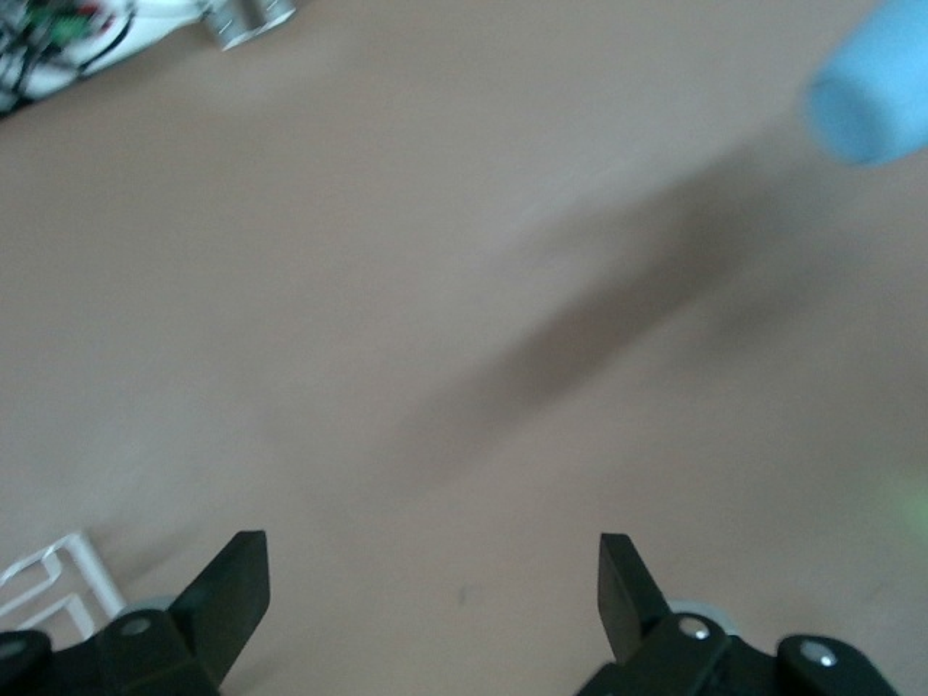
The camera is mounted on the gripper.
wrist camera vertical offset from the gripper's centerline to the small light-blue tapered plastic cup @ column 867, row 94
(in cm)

21.4 cm up

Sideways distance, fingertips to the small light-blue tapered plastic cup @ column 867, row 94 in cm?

27.3 cm right

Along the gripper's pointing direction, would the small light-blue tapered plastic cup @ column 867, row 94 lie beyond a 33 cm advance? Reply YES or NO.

NO

